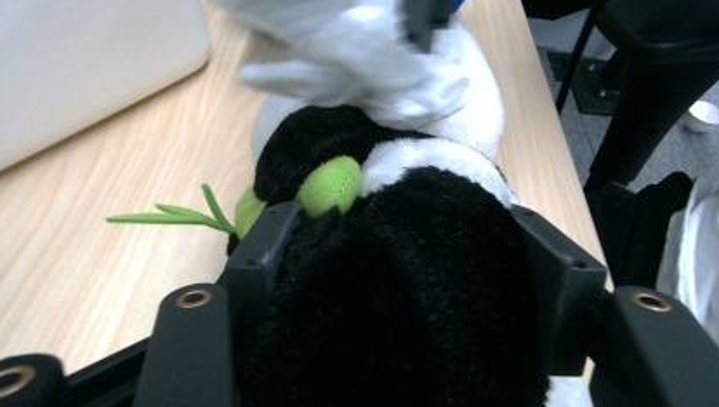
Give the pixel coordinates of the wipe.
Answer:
(360, 65)

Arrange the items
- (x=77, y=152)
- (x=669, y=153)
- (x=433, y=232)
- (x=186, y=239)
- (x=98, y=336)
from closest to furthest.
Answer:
(x=433, y=232) < (x=98, y=336) < (x=186, y=239) < (x=77, y=152) < (x=669, y=153)

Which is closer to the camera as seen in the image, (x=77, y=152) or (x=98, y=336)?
(x=98, y=336)

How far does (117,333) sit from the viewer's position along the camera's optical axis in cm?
20.8

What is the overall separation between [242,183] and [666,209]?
15.32 inches

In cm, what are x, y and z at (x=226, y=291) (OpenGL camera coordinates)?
(-2.4, -1.6, -6.9)

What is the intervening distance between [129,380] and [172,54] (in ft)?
0.95

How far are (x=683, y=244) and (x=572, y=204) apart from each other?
13.4 centimetres

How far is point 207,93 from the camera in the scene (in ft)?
1.03

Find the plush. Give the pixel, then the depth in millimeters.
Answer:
[412,282], 75 millimeters

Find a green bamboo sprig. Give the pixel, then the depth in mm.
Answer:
[169, 218], 245 mm

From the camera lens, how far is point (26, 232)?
240 mm

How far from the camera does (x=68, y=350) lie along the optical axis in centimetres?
20.3

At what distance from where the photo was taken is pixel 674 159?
3.818 ft

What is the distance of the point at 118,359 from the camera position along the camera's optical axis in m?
0.06

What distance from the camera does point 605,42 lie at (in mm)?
1343

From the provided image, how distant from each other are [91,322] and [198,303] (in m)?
0.20

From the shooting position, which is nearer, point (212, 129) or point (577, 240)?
point (577, 240)

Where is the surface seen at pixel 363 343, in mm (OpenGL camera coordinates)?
(1, -26, -69)

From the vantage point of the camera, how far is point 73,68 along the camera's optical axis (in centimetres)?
24.7
